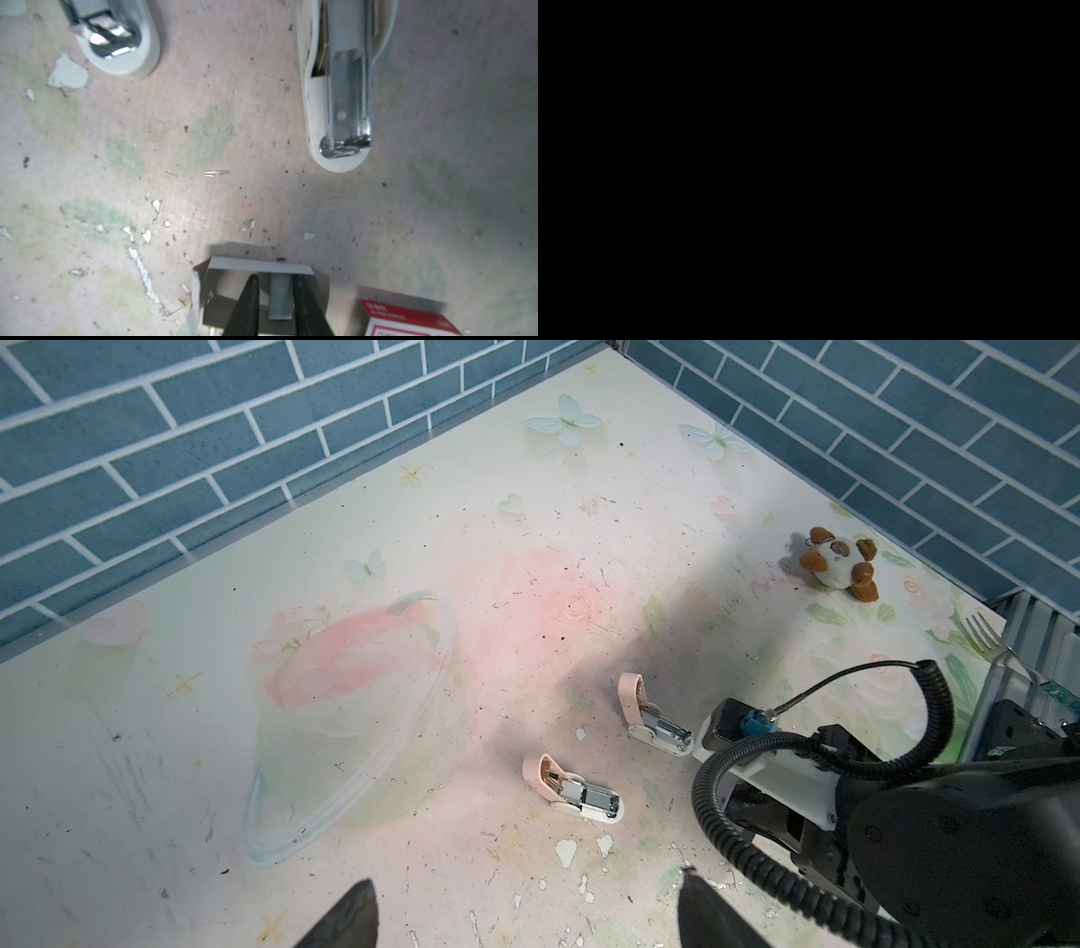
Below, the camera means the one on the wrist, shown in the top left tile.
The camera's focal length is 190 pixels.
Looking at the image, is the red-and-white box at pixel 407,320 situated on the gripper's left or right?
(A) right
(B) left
A
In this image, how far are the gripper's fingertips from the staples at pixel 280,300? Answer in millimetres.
8 mm
